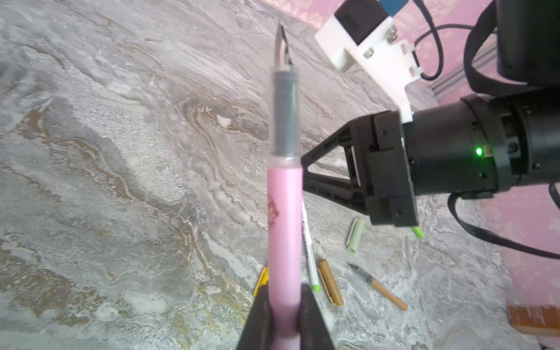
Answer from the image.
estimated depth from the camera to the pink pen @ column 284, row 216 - 7.7 cm
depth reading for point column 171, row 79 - 32.9 cm
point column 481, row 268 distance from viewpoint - 54.0 cm
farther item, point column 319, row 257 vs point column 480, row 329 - Point column 480, row 329
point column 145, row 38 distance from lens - 33.2 cm
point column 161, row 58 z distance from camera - 33.3 cm
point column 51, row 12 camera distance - 28.3 cm
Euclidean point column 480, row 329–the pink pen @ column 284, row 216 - 60.0 cm
